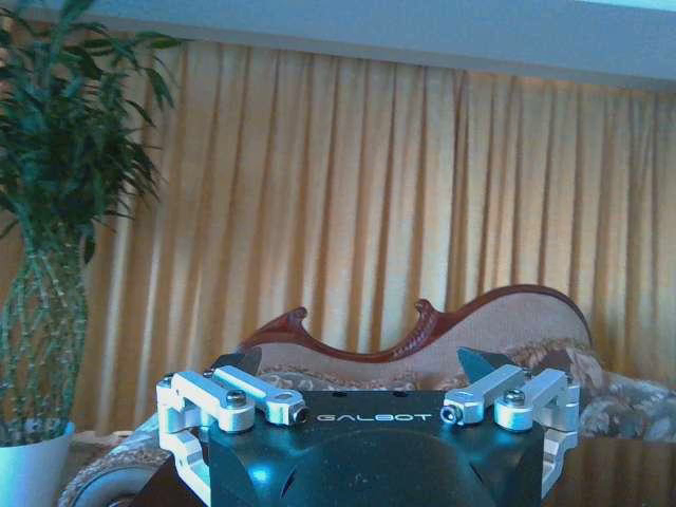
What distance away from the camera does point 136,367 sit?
230.5 cm

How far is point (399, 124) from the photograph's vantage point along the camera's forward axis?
8.129 ft

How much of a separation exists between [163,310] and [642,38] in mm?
2799

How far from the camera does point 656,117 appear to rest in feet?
8.577

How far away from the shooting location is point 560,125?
257.2cm

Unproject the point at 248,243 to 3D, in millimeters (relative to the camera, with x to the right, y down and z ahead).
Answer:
(-520, -85, 2391)

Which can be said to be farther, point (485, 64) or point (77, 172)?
point (485, 64)

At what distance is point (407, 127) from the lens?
2.480 metres

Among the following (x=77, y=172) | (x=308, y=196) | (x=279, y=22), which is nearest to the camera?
(x=77, y=172)

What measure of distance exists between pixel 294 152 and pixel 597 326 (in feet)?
6.890

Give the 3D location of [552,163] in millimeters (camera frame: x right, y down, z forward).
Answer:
(1320, -588, 2557)

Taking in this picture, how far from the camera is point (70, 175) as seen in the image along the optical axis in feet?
5.268

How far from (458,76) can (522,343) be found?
167.2 centimetres

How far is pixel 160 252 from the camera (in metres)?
2.352

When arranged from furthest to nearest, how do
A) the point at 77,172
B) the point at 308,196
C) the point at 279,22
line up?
the point at 308,196 > the point at 279,22 > the point at 77,172

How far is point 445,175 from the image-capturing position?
2.458 meters

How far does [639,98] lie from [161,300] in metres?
3.174

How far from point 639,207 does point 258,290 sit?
2399mm

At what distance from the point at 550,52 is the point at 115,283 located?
8.740 feet

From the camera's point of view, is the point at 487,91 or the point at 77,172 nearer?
the point at 77,172

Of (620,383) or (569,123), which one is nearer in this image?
(620,383)

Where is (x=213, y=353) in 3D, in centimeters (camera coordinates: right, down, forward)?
(-70.3, 53.3, 233.0)

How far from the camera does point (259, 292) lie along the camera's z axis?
7.832 ft
